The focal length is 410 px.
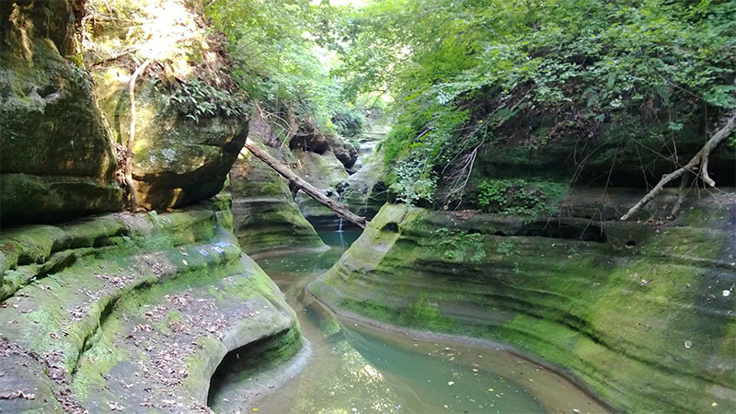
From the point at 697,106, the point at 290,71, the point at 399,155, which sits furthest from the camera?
the point at 290,71

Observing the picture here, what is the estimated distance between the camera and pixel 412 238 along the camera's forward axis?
10.4 m

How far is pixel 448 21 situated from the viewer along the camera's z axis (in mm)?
8922

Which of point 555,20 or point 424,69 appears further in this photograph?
point 424,69

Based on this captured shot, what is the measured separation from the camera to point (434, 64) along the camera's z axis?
9.97 m

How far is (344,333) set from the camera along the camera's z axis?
362 inches

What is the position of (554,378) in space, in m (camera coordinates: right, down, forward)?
(3.12, 2.88, 6.94)

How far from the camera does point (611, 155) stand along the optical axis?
777cm

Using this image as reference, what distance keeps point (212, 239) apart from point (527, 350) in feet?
22.2

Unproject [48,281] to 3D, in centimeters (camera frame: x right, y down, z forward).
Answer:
(-325, 76, 421)

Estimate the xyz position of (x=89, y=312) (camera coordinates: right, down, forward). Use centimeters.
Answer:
(-277, 105, 411)

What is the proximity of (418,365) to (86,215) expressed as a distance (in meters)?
5.92

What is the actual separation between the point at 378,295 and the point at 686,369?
6.10m

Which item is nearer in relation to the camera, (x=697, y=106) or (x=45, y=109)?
(x=45, y=109)

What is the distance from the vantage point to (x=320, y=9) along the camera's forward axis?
432 inches

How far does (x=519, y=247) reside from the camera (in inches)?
343

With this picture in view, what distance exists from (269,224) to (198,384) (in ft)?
45.6

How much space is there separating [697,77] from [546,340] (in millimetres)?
4889

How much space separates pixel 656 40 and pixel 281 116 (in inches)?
690

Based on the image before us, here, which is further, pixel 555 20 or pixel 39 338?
pixel 555 20

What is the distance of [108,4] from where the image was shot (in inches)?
293

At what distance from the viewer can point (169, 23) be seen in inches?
325

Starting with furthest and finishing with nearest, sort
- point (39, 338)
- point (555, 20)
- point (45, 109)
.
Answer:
point (555, 20) > point (45, 109) > point (39, 338)
